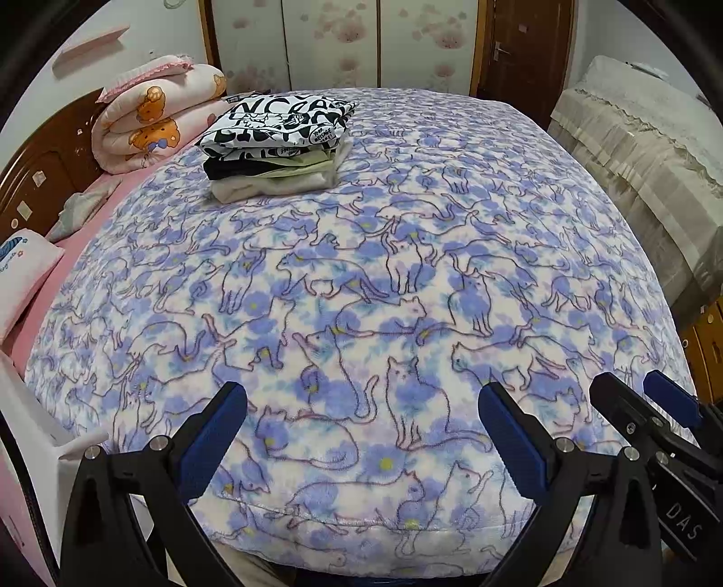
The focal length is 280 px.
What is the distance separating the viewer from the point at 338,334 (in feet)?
1.070

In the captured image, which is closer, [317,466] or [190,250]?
[317,466]

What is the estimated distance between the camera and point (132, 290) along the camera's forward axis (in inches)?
14.86

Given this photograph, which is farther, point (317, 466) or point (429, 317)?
point (429, 317)

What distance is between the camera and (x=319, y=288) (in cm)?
36.5

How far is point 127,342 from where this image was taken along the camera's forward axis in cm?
31.3

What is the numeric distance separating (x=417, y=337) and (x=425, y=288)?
7.7cm

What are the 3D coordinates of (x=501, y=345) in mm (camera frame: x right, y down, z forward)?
(175, 47, 313)

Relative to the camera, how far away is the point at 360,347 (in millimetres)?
315

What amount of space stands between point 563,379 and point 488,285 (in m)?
0.171

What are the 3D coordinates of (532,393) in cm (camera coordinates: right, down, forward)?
(20.5, 10.3, 27.3)

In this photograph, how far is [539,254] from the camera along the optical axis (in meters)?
0.400

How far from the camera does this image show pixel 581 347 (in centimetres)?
30.3

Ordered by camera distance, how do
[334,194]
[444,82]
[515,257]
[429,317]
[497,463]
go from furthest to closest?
[444,82]
[334,194]
[515,257]
[429,317]
[497,463]

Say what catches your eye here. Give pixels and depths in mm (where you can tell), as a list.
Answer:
- wooden headboard (40, 176)
- rolled pink quilt (149, 118)
- blue cat-print blanket (406, 280): 373 mm

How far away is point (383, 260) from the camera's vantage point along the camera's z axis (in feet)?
1.292

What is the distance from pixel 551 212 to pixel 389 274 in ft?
1.310

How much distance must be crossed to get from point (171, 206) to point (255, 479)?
0.617 metres
